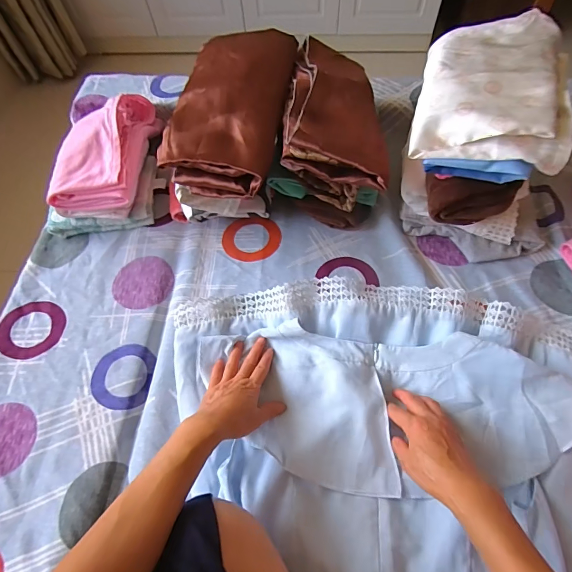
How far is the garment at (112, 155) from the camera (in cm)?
60.8
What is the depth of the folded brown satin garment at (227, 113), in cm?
51.9
